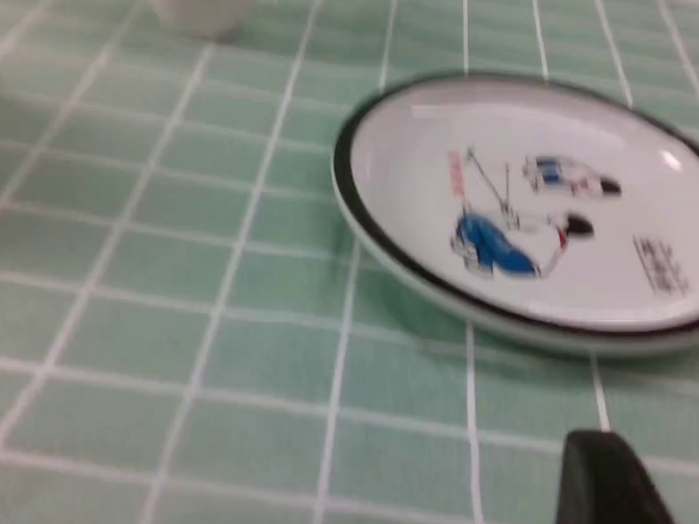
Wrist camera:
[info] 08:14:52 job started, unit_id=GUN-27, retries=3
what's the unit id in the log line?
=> GUN-27
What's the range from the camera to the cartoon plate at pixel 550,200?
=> 14.6 in
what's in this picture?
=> a white plate with a dark rim and drawn figures on it sits on a green surface with a white grid, with a blurry pale object at the top and a dark gripper tip at the bottom.
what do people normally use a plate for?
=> serving or holding food
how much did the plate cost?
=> can't tell from the photo
